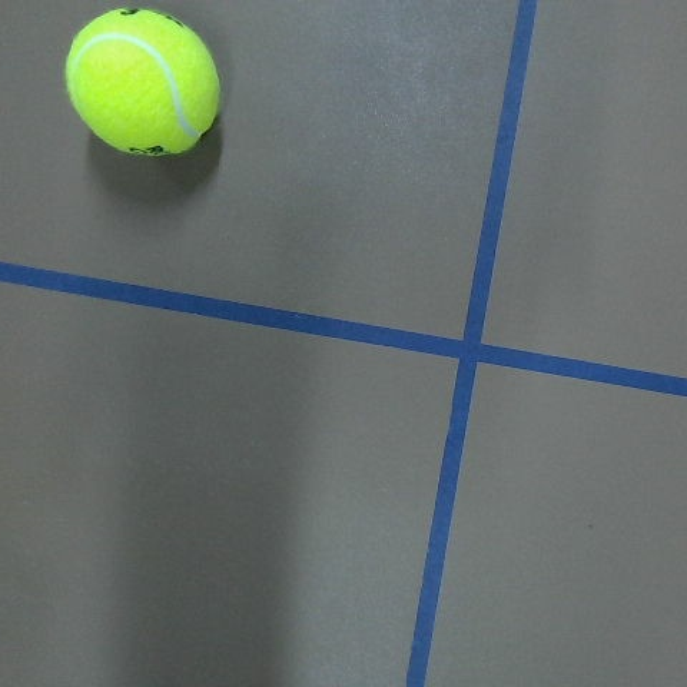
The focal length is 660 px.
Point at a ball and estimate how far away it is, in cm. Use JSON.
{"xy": [142, 83], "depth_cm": 29.6}
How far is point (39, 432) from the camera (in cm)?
34.8
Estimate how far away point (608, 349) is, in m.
0.369
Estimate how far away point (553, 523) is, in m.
0.365
